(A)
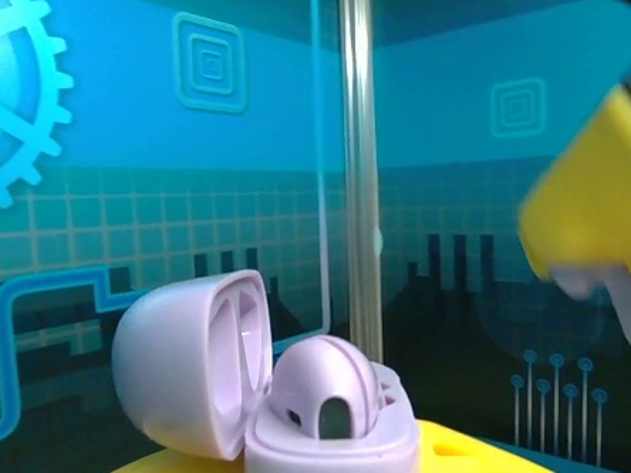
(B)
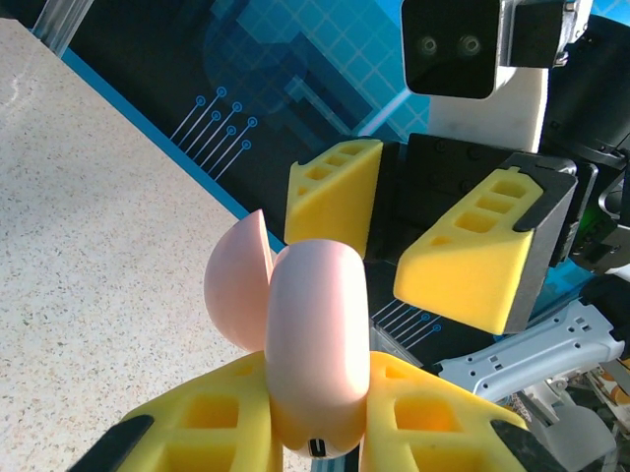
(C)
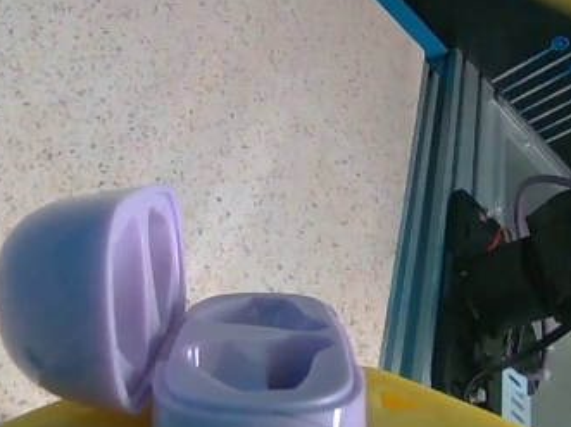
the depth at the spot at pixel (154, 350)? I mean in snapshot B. The camera is 38.6 centimeters from the spot at pixel (154, 350).
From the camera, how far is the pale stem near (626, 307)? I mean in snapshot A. Close to 13.1 centimeters.
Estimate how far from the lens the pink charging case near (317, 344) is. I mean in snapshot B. The camera is 6.7 centimeters from the pink charging case near (317, 344).
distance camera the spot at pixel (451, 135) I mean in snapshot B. I'd estimate 17.7 centimeters.
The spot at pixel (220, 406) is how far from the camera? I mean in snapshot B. Around 7.1 centimeters.
